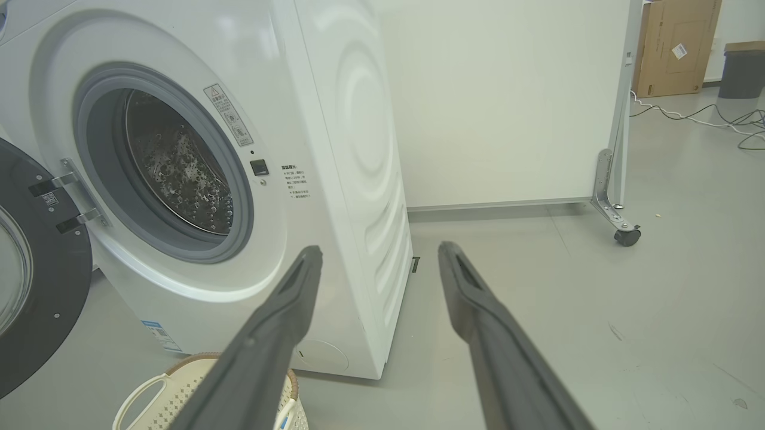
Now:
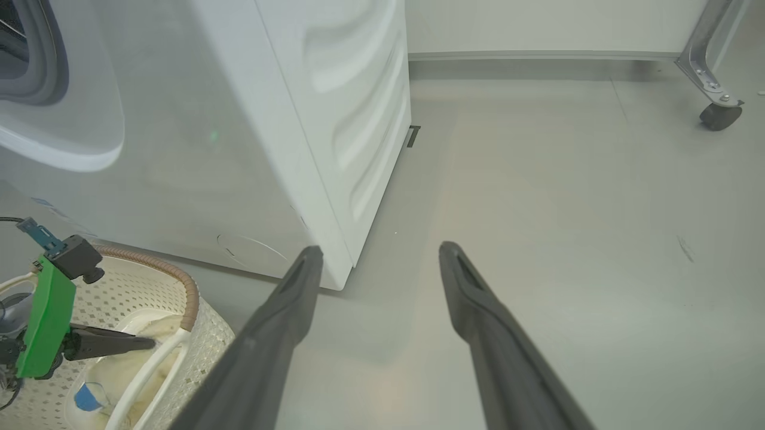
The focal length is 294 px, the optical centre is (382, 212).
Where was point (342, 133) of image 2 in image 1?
[379, 271]
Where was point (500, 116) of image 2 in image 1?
[476, 246]
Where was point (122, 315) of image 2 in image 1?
hidden
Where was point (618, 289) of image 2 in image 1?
[570, 365]
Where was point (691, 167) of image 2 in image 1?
[612, 275]
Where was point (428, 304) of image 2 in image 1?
[441, 386]
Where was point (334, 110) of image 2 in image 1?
[376, 259]
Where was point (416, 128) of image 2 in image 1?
[417, 258]
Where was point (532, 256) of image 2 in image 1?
hidden
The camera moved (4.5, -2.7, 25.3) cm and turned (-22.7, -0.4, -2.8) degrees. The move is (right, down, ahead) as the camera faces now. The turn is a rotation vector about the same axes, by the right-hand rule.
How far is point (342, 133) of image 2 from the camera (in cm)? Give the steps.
Same point in image 1: (379, 271)
Lens distortion: small
With the camera's turn undone = (379, 271) rotated by (22.7, 0.4, 2.8) degrees = (381, 153)
Disparity in x = 381 - 342 = 39 px
Pixels from centre = 381 - 382 = -1 px
Depth = (focal length * move right - pixels from centre * move ahead) / disparity = (294 * 4.5 - (-1) * 25.3) / 39 = (1323 - (-25.3)) / 39 = 1348.3 / 39 = 34.6 cm
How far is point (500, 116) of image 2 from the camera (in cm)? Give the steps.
Same point in image 1: (476, 246)
Lens distortion: small
With the camera's turn undone = (476, 246) rotated by (22.7, 0.4, 2.8) degrees = (482, 132)
Disparity in x = 482 - 500 = -18 px
Pixels from centre = 482 - 382 = 100 px
Depth = (focal length * move right - pixels from centre * move ahead) / disparity = (294 * 4.5 - 100 * 25.3) / (-18) = (1323 - 2530) / (-18) = -1207 / (-18) = 67.1 cm
